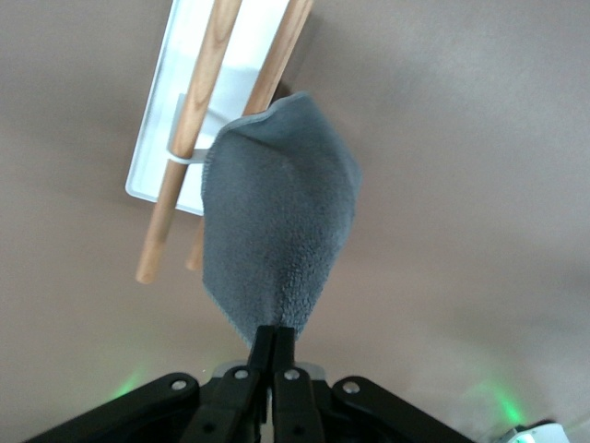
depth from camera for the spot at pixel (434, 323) Approximately 0.609 meters
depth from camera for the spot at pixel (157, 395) Approximately 0.104 meters
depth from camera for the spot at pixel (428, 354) Approximately 0.663 meters
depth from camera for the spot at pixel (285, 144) Approximately 0.223 meters
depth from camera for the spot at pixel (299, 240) Approximately 0.189 meters
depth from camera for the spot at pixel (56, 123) Approximately 0.335 meters
